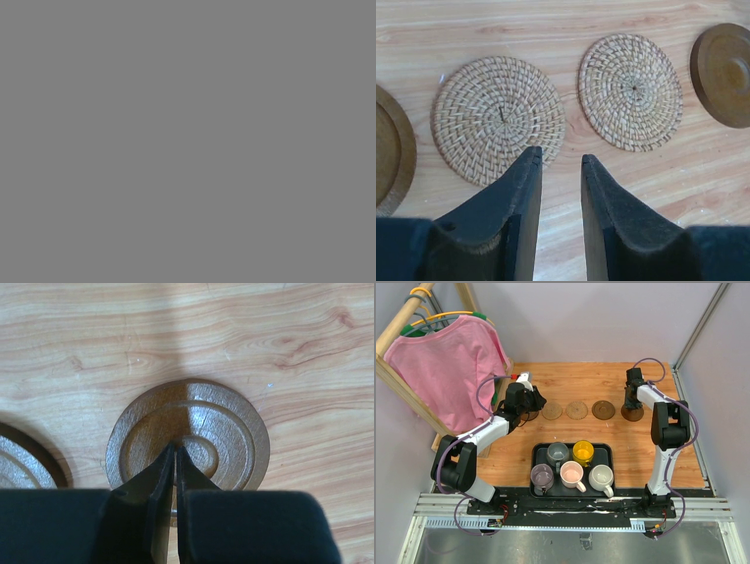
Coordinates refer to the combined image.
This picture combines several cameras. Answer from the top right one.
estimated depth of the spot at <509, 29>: 11.8 in
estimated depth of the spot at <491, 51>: 11.5 in
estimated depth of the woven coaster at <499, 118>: 11.1 in
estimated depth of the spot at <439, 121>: 10.4 in
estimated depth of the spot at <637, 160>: 13.1 in
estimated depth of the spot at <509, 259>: 2.9 in
